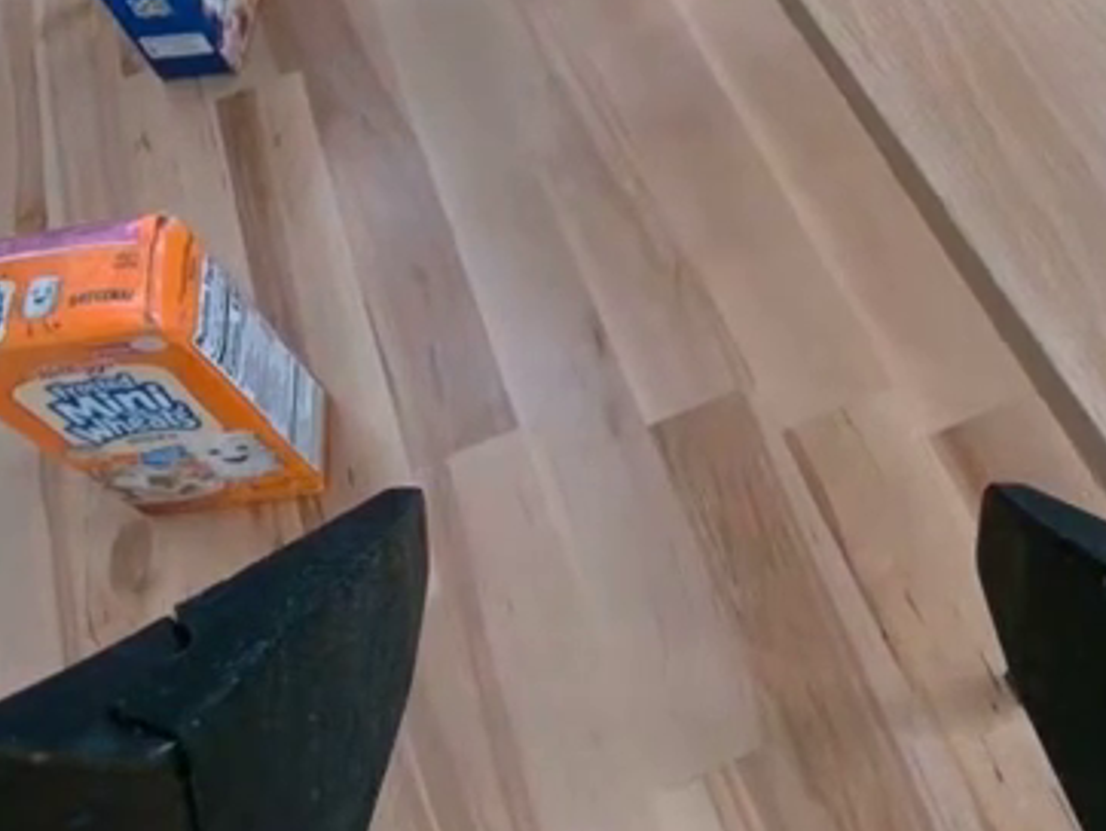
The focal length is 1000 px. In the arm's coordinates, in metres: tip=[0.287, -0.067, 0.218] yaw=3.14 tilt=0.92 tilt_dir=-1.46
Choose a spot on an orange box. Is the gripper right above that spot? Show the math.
Orange box: at (129, 371)
Spot straight below the gripper: (767, 804)
Gap right in the image ≈ -0.175 m
Gap up in the image ≈ 0.106 m
Image right, in the arm's axes = (cos(yaw), sin(yaw)) = (cos(3.14), sin(3.14)) = (-1.000, 0.002)
Image up, in the arm's axes = (-sin(yaw), cos(yaw)) = (-0.002, -1.000)
Move = gap right * image right + gap up * image up = -0.175 * (-1.000, 0.002) + 0.106 * (-0.002, -1.000) = (0.175, -0.106) m
New position = tip + move = (0.287, -0.067) + (0.175, -0.106) = (0.462, -0.173) m
Distance to move = sqrt(0.175^2 + (-0.106)^2) = 0.205 m
Lined up (within 0.02 m)? 0.205 >= 0.02, so no
